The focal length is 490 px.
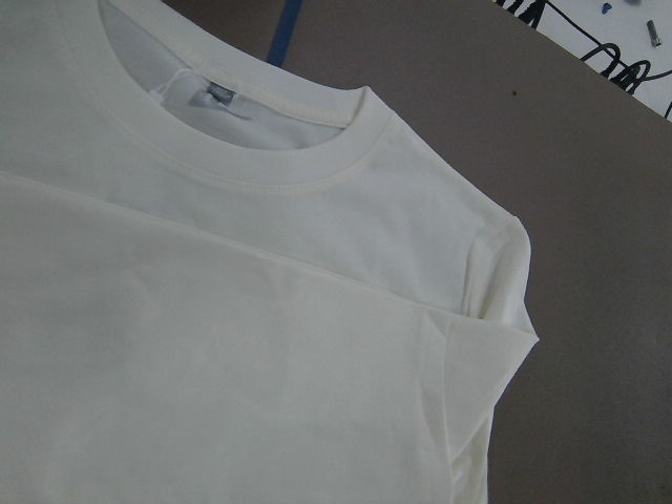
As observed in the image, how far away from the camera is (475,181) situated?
35.0 cm

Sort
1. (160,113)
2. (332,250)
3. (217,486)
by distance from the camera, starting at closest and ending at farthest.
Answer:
1. (217,486)
2. (160,113)
3. (332,250)

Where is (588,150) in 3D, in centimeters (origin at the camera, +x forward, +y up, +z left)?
(41.6, 8.9, -21.5)

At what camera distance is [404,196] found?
12.59 inches

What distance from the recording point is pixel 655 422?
378 mm

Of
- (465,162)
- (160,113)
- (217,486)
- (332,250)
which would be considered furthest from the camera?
(465,162)

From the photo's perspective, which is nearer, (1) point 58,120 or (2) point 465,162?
(1) point 58,120

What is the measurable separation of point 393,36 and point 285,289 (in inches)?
7.97

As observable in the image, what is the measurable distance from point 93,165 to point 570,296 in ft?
1.084

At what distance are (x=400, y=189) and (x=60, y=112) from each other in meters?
0.197

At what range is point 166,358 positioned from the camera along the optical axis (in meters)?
0.234

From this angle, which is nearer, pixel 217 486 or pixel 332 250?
pixel 217 486

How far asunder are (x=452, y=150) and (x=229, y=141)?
16.0 centimetres

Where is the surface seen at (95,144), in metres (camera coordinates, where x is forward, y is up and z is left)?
(0.242, 0.055, 0.120)

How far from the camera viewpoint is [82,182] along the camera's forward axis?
0.773ft

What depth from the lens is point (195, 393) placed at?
9.24 inches

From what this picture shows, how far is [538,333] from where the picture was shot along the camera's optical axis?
34.5 centimetres

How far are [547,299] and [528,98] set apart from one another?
165 mm

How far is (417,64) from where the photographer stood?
13.81 inches

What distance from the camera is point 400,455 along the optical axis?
10.93 inches

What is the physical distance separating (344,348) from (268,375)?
0.047 meters

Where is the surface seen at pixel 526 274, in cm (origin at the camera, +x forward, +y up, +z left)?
(35.2, -1.4, -13.7)

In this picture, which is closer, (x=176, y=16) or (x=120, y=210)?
(x=120, y=210)
